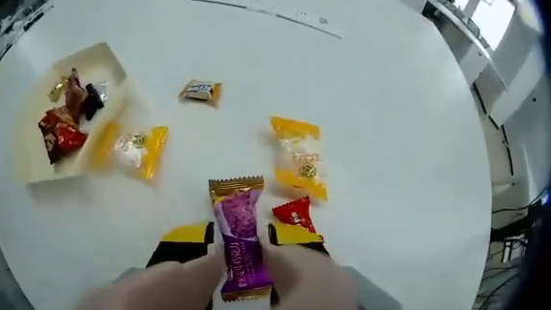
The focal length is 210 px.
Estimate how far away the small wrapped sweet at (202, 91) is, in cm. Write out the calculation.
True size: about 3.7 cm
Opposite edges: (184, 87), (220, 95)
Size in pixels = sqrt((220 - 184)^2 + (95 - 87)^2) = 37 px
Distance from the camera = focal length * true size / size in pixels = 210 * 3.7 / 37 = 21.0 cm
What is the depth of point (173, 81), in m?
0.21
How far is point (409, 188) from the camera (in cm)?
16.6
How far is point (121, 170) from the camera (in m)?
0.16
